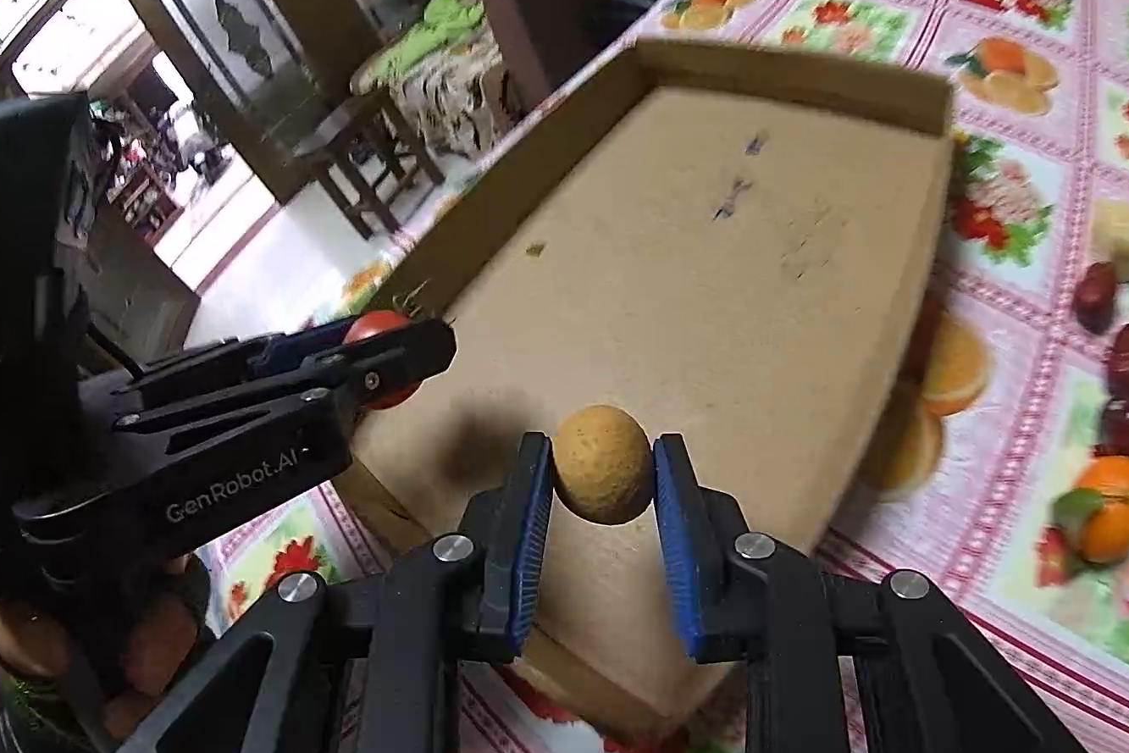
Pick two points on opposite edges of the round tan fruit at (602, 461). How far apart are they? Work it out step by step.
Physical size: about 2.8 cm
Edge pixels: (599, 404), (606, 525)
Size in pixels = sqrt((606 - 599)^2 + (525 - 404)^2) = 121 px
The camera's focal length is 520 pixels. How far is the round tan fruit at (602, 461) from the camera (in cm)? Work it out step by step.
Depth = focal length * physical size / size in pixels = 520 * 2.8 / 121 = 12.0 cm
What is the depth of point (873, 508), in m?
0.145
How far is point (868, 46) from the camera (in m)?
0.283
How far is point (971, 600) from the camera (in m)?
0.113
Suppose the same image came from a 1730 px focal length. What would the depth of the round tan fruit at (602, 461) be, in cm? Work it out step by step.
Depth = focal length * physical size / size in pixels = 1730 * 2.8 / 121 = 40.0 cm
